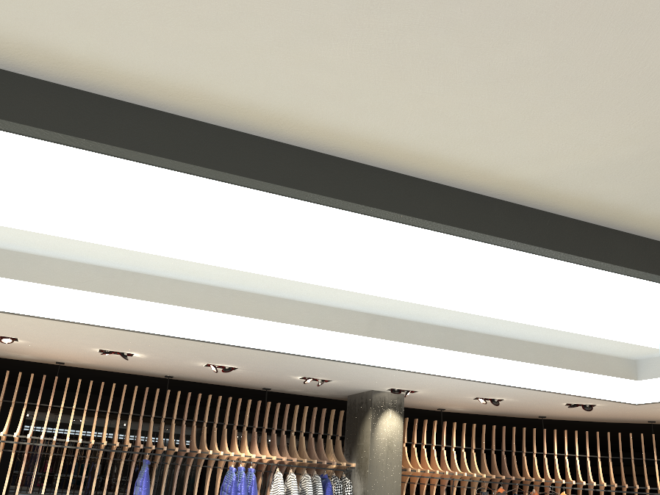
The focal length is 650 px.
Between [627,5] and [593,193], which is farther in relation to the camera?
[593,193]

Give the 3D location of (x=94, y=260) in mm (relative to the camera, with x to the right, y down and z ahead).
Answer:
(-1962, 106, 5487)

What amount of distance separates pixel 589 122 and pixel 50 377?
13857 mm

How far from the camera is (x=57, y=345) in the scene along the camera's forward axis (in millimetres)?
9642

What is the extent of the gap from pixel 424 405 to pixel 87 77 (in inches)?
442

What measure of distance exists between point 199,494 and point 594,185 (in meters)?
16.5

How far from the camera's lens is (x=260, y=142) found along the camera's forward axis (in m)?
3.28

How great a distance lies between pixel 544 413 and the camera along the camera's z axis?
508 inches

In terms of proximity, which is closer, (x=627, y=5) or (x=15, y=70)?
(x=627, y=5)

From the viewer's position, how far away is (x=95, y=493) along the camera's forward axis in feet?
55.0

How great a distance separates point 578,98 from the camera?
9.00ft

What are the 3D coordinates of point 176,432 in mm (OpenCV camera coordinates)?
(-4158, 5011, 17882)

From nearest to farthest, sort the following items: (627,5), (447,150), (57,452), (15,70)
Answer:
(627,5), (15,70), (447,150), (57,452)

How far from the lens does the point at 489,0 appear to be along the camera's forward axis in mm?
2238

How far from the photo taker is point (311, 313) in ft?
20.4

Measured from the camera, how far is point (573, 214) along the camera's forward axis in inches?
152

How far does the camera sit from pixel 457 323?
6562 mm

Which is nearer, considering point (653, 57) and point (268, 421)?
point (653, 57)

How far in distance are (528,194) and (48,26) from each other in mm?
2554

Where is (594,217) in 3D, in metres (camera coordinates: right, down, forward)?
(1.59, -0.18, 3.89)

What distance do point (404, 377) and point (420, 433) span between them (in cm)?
1086

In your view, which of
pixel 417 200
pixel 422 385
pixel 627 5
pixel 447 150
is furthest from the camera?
pixel 422 385

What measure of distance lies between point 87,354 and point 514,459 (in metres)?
8.24
